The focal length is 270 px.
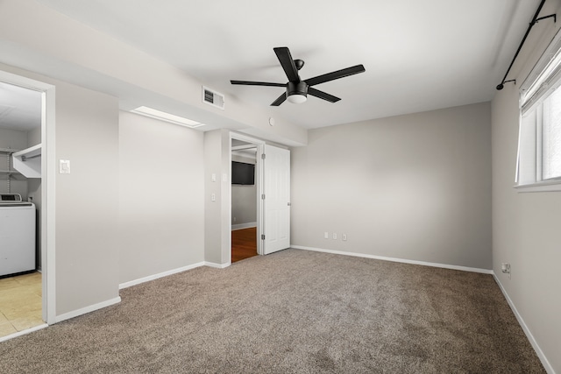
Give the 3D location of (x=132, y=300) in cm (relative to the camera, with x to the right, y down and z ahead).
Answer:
(-158, 122, 292)

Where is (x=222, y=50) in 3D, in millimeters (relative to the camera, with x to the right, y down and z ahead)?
(-555, -1302, 2604)

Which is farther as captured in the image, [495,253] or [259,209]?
[259,209]

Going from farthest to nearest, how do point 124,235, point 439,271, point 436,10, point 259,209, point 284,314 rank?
point 259,209, point 439,271, point 124,235, point 284,314, point 436,10

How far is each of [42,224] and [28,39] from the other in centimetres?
150

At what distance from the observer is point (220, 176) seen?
166 inches

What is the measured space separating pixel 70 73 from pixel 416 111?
4572 mm

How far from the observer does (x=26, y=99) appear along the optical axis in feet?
10.9

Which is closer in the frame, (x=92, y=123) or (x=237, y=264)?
(x=92, y=123)

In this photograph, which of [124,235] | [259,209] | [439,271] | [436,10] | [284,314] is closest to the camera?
[436,10]

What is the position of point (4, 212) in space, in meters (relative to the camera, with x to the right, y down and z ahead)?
(-3.81, 0.35, 3.78)

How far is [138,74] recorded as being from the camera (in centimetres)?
260

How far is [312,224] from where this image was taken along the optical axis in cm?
557

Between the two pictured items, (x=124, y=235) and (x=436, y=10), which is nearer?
(x=436, y=10)

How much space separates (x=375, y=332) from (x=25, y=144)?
6.01m

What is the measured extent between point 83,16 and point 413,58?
2923mm

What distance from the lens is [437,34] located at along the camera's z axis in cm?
235

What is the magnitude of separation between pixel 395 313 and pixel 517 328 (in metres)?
0.96

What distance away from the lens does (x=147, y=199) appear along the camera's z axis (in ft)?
12.0

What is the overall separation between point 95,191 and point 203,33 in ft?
6.00

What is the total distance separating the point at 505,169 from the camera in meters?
3.08

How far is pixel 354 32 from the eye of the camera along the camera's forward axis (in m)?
2.34

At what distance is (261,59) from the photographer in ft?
9.05
